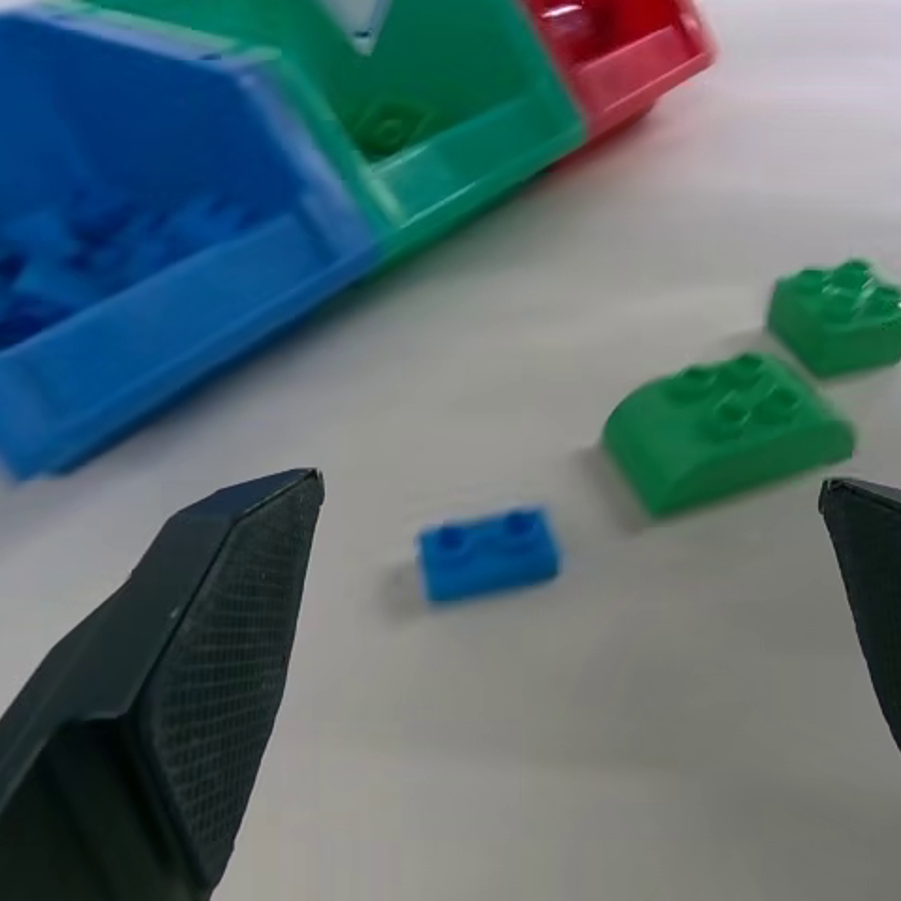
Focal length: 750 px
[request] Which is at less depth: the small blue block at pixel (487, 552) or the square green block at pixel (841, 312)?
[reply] small blue block
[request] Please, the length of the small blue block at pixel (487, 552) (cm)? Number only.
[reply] 3.2
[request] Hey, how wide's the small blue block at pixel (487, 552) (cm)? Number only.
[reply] 1.8
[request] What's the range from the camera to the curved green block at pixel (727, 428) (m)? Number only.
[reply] 0.182
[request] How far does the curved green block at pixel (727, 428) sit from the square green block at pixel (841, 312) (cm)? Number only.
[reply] 7.0
